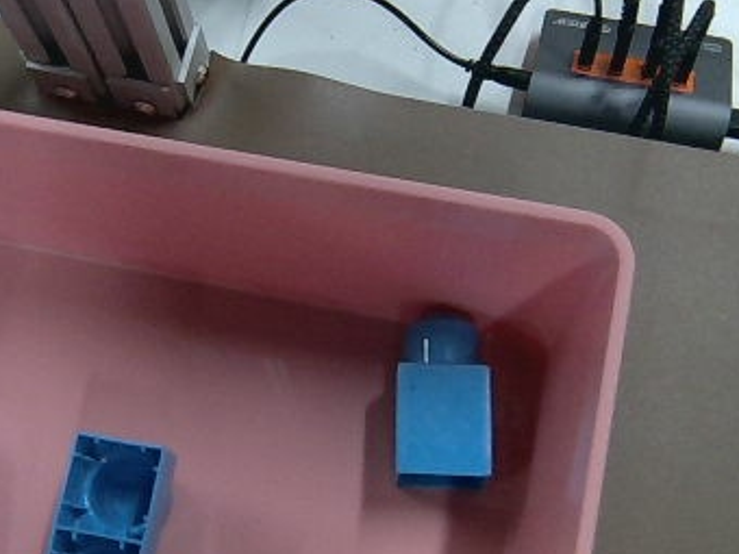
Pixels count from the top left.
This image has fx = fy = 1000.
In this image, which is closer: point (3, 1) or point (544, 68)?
point (3, 1)
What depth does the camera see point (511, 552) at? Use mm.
347
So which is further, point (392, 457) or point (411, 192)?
point (392, 457)
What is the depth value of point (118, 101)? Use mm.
404
